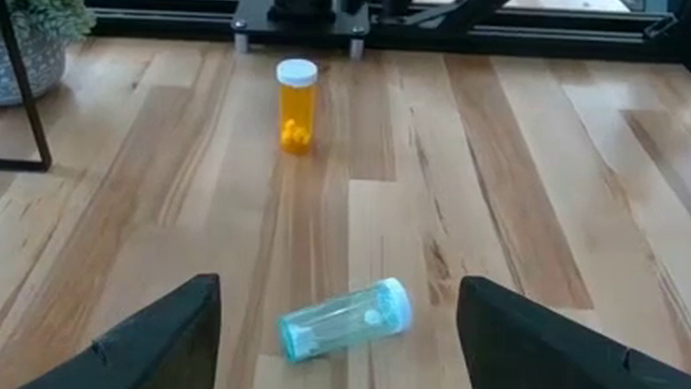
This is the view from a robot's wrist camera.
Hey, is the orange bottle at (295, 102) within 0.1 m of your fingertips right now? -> No.
